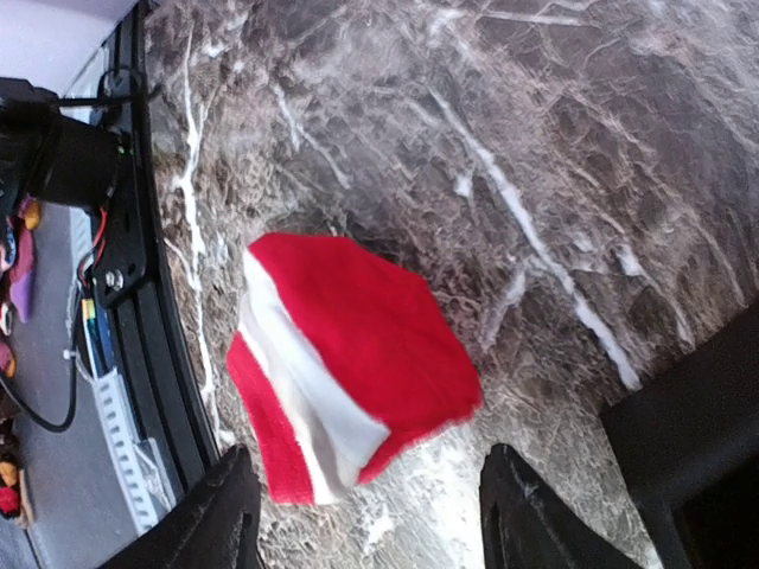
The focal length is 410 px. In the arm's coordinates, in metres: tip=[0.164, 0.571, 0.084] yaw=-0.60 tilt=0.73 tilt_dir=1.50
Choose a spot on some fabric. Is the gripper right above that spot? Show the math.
Fabric: at (349, 364)
Where the gripper would land: (439, 439)
Error right in the picture: about -0.006 m
Error up in the picture: about 0.032 m
Picture right, in the arm's axes = (cos(yaw), sin(yaw)) = (cos(-0.60), sin(-0.60)) = (0.825, -0.565)
Picture up, in the arm's axes = (-sin(yaw), cos(yaw)) = (0.565, 0.825)
Move = error right * picture right + error up * picture up = -0.006 * (0.825, -0.565) + 0.032 * (0.565, 0.825) = (0.013, 0.030) m
Target = tip + move = (0.164, 0.571) + (0.013, 0.030) = (0.177, 0.601) m
Distance to move = sqrt(0.013^2 + 0.030^2) = 0.033 m
Lined up (within 0.02 m)? 0.033 >= 0.02, so no
